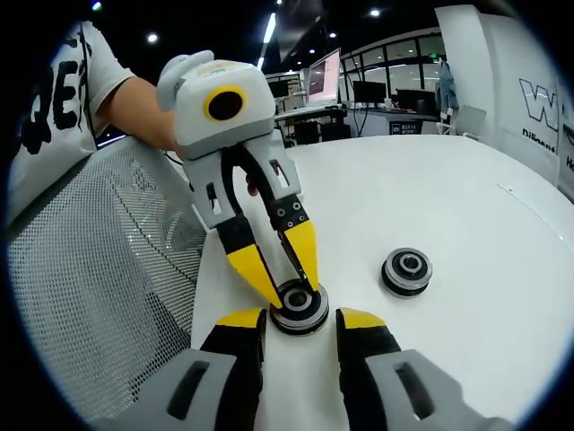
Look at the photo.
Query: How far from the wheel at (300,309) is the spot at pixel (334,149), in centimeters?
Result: The estimated distance from the wheel at (300,309) to the spot at pixel (334,149) is 47.3 centimeters.
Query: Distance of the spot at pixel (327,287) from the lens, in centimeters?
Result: The spot at pixel (327,287) is at a depth of 15.1 centimeters.
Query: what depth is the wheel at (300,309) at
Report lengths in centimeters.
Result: The z-distance from the camera to the wheel at (300,309) is 11.8 centimeters.
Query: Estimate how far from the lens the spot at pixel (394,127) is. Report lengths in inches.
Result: Seen from the camera, the spot at pixel (394,127) lies at a depth of 63.2 inches.
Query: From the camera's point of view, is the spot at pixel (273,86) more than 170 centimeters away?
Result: Yes
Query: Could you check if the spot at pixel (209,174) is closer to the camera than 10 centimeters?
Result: No
